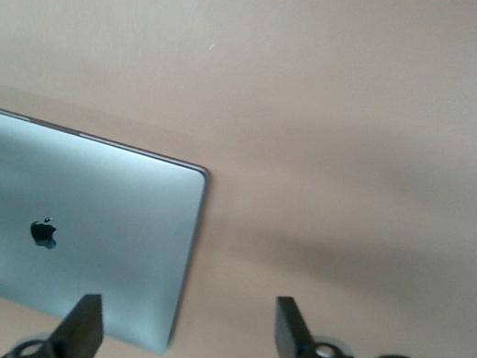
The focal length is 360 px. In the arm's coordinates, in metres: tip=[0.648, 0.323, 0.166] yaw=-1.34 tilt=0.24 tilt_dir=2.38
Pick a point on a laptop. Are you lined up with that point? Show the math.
Laptop: pixel (42, 214)
Going straight down, the gripper lands at: (238, 200)
Error right in the image ≈ -0.197 m
Error up in the image ≈ -0.021 m
Image right, in the arm's axes = (cos(yaw), sin(yaw)) = (cos(-1.34), sin(-1.34)) = (0.229, -0.973)
Image up, in the arm's axes = (-sin(yaw), cos(yaw)) = (0.973, 0.229)
Move = error right × image right + error up × image up = -0.197 × (0.229, -0.973) + (-0.021) × (0.973, 0.229) = (-0.066, 0.187) m
Goal = tip + move = (0.648, 0.323) + (-0.066, 0.187) = (0.582, 0.510) m
Distance to move = √((-0.066)² + 0.187²) = 0.198 m
Lined up (within 0.02 m)? 0.198 ≥ 0.02, so no
